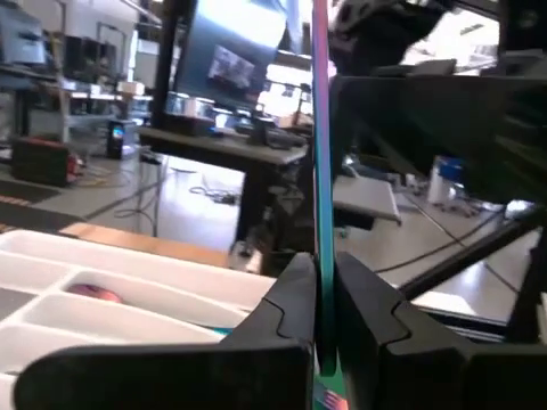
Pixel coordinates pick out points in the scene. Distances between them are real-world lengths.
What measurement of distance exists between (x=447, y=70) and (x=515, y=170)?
0.148ft

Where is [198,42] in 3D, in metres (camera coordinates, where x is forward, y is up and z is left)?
(1.027, 0.447, 0.205)

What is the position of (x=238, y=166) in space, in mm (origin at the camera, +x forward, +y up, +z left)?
(1029, 105, 95)

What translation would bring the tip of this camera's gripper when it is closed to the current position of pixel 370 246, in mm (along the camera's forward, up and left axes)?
(3047, -339, -827)

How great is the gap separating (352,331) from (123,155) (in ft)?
16.137

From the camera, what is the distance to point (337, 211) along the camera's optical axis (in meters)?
0.988

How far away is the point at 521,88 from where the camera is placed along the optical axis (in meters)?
0.127

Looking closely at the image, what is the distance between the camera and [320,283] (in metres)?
0.091

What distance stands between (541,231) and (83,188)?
377.5 centimetres

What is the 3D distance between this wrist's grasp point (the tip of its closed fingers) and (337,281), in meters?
0.022

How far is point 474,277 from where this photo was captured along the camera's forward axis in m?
3.082

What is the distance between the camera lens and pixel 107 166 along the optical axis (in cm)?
436.7

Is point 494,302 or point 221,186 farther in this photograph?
point 221,186

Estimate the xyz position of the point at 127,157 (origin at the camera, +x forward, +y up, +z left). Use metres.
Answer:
(4.752, 0.597, 1.847)

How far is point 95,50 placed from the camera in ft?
13.778

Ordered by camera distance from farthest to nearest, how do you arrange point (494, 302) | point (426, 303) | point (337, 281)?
1. point (494, 302)
2. point (426, 303)
3. point (337, 281)

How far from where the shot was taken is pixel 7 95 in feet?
12.263

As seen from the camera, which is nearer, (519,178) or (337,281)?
(337,281)

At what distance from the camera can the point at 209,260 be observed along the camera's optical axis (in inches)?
25.32

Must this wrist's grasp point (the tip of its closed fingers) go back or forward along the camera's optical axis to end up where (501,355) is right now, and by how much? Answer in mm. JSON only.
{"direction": "back", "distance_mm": 75}

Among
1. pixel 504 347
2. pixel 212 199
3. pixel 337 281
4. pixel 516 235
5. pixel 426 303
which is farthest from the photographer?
pixel 212 199

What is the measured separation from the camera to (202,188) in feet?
13.575

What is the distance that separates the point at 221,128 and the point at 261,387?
1210mm

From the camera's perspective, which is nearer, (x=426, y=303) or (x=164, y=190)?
(x=426, y=303)

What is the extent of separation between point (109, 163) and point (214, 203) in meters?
1.613

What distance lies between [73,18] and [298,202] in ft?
15.212

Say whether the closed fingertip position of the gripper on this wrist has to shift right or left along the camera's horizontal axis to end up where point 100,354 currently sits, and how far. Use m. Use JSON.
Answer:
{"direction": "left", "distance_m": 0.031}
